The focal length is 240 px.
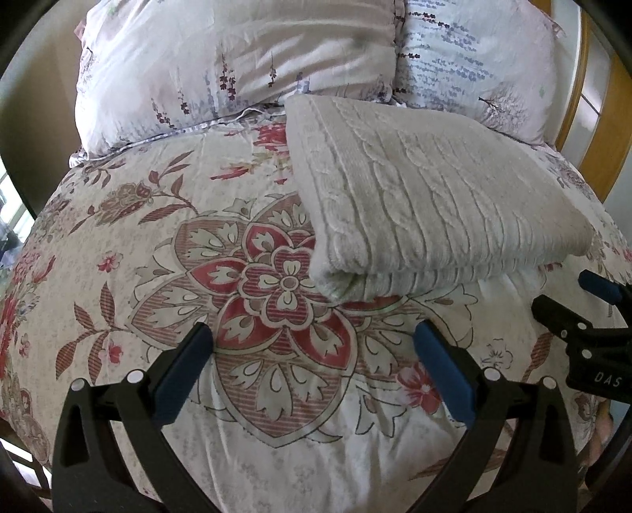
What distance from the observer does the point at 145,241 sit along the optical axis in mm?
153

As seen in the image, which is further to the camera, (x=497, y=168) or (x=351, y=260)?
(x=497, y=168)

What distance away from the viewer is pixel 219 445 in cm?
7.7

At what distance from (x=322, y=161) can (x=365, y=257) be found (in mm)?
59

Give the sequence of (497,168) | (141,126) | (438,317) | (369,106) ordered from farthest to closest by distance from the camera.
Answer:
(141,126)
(369,106)
(497,168)
(438,317)

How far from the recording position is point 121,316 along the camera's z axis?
0.377 feet

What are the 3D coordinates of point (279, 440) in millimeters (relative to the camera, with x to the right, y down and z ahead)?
(-15, 78, 81)

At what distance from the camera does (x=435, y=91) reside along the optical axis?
0.285 metres

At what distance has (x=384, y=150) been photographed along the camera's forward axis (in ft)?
0.412

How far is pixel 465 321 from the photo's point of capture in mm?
112

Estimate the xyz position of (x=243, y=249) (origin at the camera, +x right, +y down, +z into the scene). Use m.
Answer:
(-0.044, -0.005, 0.147)

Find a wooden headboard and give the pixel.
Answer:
[573,99]

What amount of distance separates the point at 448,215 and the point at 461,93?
0.357m

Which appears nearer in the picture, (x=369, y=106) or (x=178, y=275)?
(x=178, y=275)

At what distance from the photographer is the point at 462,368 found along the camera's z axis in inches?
2.64

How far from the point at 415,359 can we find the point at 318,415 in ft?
0.174

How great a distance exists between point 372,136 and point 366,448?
0.163m

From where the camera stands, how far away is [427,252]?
10.1cm
